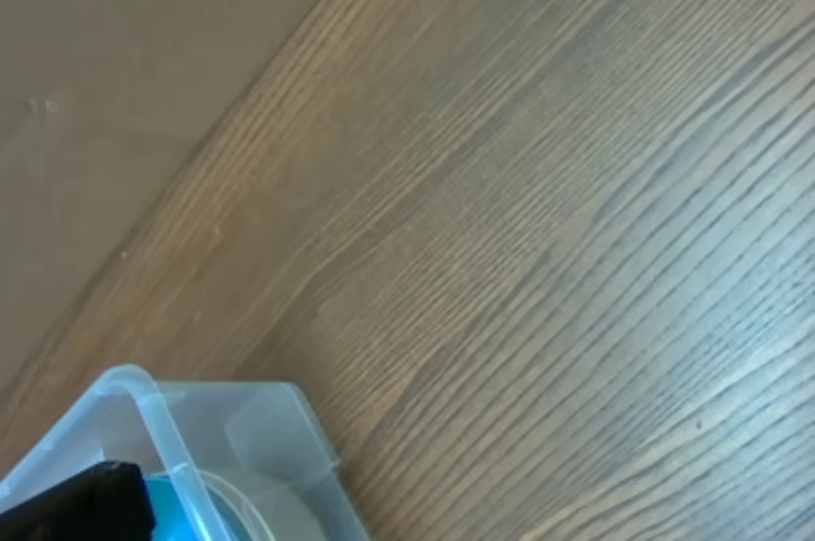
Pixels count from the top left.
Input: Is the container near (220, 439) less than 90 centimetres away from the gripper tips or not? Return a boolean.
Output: True
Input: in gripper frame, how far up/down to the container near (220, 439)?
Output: Down by 24.4 centimetres
